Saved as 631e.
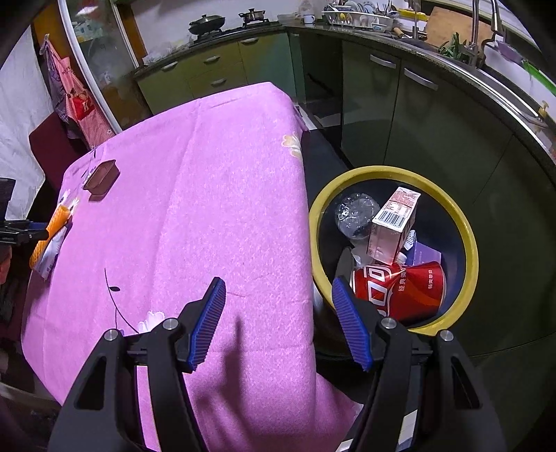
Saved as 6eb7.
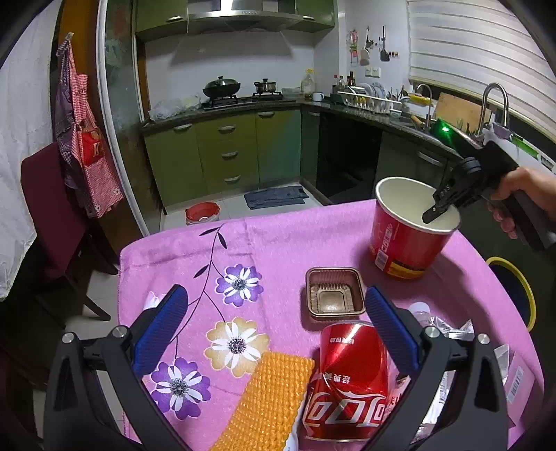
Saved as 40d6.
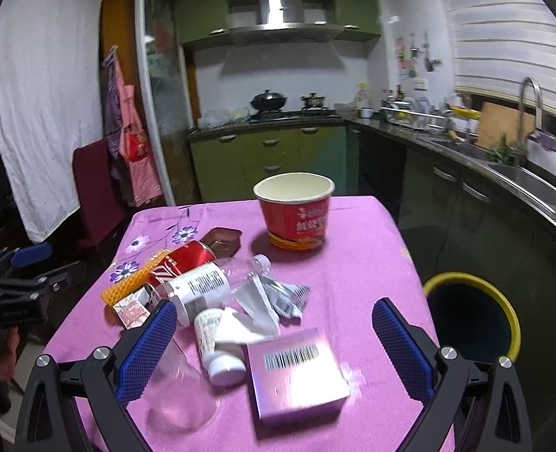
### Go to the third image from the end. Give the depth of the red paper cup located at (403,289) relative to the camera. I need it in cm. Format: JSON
{"result_cm": 19.3}

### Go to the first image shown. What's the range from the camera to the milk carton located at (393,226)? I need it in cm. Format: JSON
{"result_cm": 20.4}

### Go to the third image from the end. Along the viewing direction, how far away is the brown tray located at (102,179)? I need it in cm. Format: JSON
{"result_cm": 27.0}

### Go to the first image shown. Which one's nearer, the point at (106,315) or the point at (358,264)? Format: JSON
{"result": "point at (106,315)"}

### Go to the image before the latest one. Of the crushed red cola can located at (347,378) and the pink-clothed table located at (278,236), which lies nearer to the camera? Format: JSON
{"result": "crushed red cola can"}

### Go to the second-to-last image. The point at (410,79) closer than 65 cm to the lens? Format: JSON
{"result": false}

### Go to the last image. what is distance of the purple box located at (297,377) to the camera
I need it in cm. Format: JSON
{"result_cm": 17.5}

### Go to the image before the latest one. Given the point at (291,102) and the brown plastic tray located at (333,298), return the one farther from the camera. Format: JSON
{"result": "point at (291,102)"}

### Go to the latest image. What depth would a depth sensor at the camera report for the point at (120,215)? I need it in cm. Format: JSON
{"result_cm": 132.7}

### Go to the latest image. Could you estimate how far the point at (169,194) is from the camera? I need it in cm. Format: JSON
{"result_cm": 137.4}

